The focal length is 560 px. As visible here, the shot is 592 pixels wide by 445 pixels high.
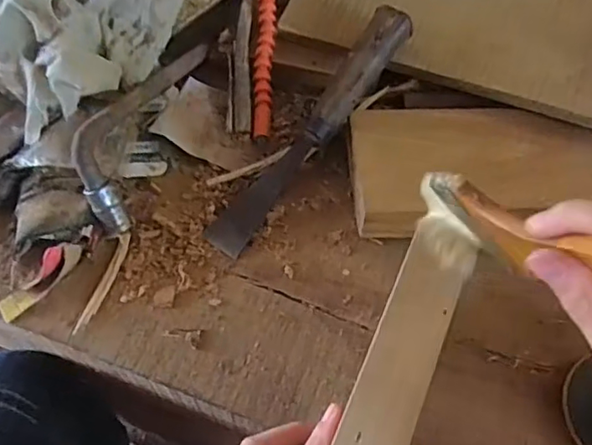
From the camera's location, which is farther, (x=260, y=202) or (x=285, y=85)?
(x=285, y=85)

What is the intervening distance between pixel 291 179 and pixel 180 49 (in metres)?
0.177

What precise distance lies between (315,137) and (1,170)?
25.6cm

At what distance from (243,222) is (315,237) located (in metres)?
0.060

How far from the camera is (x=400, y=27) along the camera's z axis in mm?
487

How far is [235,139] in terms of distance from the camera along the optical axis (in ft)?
1.655

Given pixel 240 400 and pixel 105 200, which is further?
pixel 105 200

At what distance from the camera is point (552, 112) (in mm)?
474

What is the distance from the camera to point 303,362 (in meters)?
0.389

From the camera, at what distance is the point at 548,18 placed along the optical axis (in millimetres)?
529

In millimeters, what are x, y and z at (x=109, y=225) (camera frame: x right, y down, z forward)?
(-144, 3, 437)

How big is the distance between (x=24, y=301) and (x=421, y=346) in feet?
0.953

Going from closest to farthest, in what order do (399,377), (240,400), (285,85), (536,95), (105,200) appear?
(399,377), (240,400), (105,200), (536,95), (285,85)

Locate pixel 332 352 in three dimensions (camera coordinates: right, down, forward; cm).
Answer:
(2.6, 9.3, 39.2)

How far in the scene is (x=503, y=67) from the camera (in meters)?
0.514

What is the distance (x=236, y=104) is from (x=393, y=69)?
149 mm

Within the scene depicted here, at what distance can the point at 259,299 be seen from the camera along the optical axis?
16.45 inches

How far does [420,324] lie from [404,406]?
4.7 centimetres

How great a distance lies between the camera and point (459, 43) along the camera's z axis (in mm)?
533

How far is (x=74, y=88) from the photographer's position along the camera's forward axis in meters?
0.421

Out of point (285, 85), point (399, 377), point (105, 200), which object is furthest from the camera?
point (285, 85)

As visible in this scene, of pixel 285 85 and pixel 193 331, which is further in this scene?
pixel 285 85

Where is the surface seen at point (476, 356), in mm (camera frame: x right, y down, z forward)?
(129, 96, 390)
